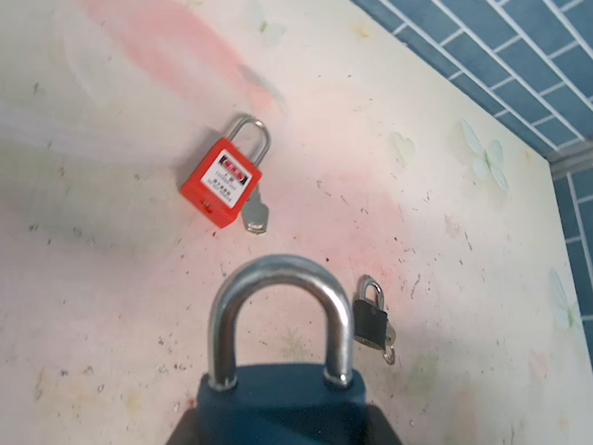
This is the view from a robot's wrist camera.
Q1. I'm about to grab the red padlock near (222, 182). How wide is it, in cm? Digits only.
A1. 3.9

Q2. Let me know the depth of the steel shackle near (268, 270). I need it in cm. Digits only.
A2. 8.9

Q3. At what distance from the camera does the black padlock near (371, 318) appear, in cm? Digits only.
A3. 31.4

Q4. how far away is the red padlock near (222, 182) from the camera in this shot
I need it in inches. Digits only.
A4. 10.2

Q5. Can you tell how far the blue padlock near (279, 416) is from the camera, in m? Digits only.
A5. 0.081

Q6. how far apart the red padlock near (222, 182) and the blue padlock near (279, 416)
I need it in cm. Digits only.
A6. 19.0

